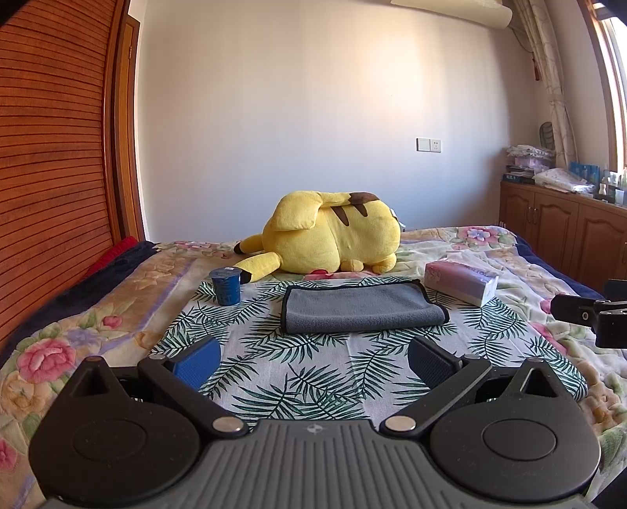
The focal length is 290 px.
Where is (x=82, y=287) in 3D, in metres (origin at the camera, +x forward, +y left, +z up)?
(0.525, 0.552, -0.039)

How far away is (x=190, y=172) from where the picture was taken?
158.8 cm

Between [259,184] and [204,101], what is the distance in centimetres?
64.1

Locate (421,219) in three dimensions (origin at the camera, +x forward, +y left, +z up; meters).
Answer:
(1.717, -0.655, 0.322)

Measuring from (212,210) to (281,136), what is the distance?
24.03 inches

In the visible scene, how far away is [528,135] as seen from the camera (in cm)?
148.4

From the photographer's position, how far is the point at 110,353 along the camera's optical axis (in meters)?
0.385

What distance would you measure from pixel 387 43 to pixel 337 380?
6.127 ft

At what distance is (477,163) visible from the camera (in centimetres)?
158.5

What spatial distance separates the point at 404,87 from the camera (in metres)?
1.444

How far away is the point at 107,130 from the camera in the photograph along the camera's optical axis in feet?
2.112

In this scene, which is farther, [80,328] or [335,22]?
[335,22]

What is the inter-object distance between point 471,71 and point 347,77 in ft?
2.809

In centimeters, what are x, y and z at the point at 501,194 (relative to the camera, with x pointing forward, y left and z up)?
(163.8, -125.2, 52.0)

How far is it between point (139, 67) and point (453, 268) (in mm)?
2111

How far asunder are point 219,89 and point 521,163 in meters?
1.899

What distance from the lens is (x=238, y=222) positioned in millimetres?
1711

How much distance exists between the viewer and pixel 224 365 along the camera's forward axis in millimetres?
379

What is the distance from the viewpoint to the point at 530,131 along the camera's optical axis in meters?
1.471

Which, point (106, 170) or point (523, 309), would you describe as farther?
point (106, 170)

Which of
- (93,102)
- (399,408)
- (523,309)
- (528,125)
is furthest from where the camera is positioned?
(528,125)

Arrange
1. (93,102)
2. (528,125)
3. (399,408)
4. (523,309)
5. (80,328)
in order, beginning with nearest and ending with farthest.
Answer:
(399,408)
(80,328)
(523,309)
(93,102)
(528,125)

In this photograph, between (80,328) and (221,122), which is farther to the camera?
(221,122)
